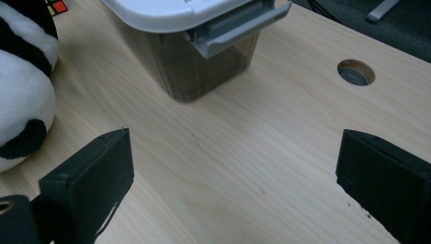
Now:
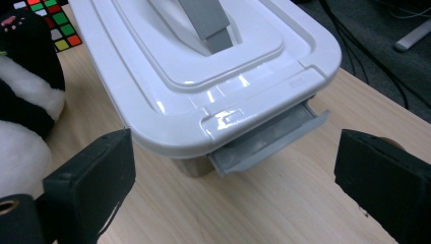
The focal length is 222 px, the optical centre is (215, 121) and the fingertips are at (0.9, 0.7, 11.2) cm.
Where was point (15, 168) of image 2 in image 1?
[24, 87]
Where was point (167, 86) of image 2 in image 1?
out of view
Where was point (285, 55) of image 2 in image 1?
out of view
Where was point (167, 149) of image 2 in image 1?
[155, 21]
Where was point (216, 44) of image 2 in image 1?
out of view
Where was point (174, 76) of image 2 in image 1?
out of view
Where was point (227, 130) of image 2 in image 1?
[205, 6]
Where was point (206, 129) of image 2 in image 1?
[189, 5]
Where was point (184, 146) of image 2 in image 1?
[169, 17]
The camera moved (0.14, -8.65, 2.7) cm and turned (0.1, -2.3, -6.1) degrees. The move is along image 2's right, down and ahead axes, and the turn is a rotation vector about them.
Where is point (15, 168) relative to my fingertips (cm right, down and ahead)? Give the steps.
Same point in image 1: (24, 87)
Lens distortion: small
Corrected for the turn = (24, 87) rotated by (-0.1, 2.3, 6.1) degrees = (43, 70)
Shift in y = 70 - 168 = -98 px
Pixels from centre = 70 - 121 = -51 px
Depth = (focal length × move down - pixels from centre × move ahead) / shift = (222 × (-8.65) - (-51) × 2.7) / (-98) = (-1920.3 - (-137.7)) / (-98) = -1782.6 / (-98) = 18.2 cm
Right of the camera = (x - centre x) × depth / focal length = (15 - 215) × 18.2 / 222 = -16.4 cm
Down from the camera = (y - centre y) × depth / focal length = (168 - 121) × 18.2 / 222 = 3.9 cm
From the fingertips = (right, down, depth) - fingertips = (-16.4, 3.9, 18.2) - (0.9, 0.7, 11.2) = (-17.3, 3.2, 7.0) cm
Would closing now pinch that exact spot? no
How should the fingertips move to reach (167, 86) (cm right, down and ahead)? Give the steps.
Same point in image 1: out of view, so can't triangulate
Depth ≈ 14.8 cm
Right of the camera = (x - centre x) × depth / focal length = (167 - 215) × 14.8 / 222 = -3.2 cm
Down from the camera = (y - centre y) × depth / focal length = (86 - 121) × 14.8 / 222 = -2.3 cm
From the fingertips = (right, down, depth) - fingertips = (-3.2, -2.3, 14.8) - (0.9, 0.7, 11.2) = (-4.1, -3.0, 3.6) cm
Would closing now pinch that exact spot? no
